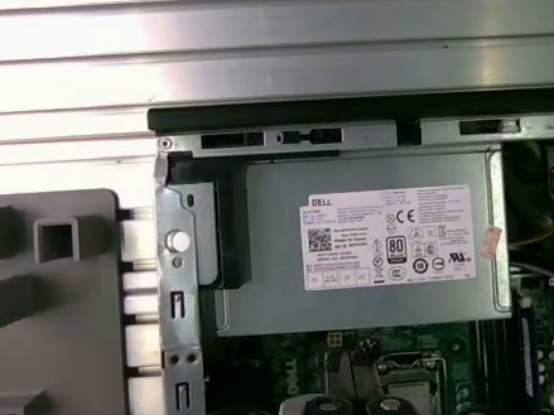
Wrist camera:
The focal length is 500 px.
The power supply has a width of 4.3 inches.
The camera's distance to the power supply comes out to 8.8 inches.
